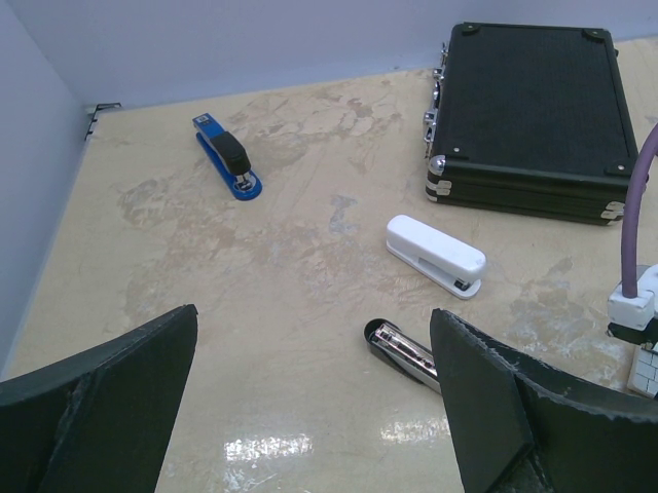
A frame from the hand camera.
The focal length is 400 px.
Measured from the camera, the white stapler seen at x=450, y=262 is 364 mm away.
